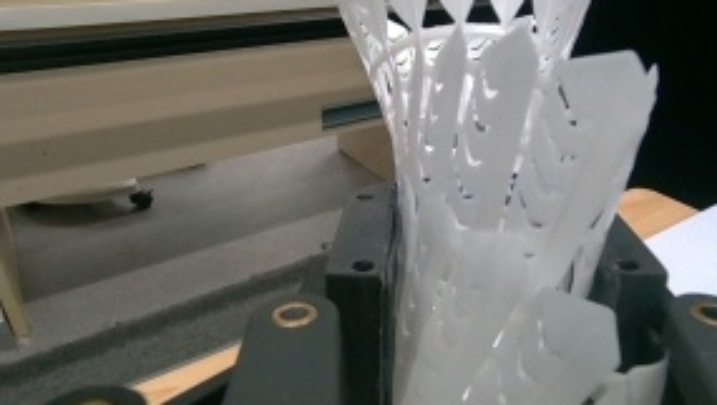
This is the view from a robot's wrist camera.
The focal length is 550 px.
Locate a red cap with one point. The camera can't see the red cap from here.
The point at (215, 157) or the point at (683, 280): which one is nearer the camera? the point at (683, 280)
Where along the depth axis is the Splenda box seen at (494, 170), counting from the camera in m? I don't see any Splenda box in this image.
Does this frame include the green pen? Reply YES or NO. NO
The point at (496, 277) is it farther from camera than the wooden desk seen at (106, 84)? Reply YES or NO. NO
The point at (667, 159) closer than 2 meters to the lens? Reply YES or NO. YES
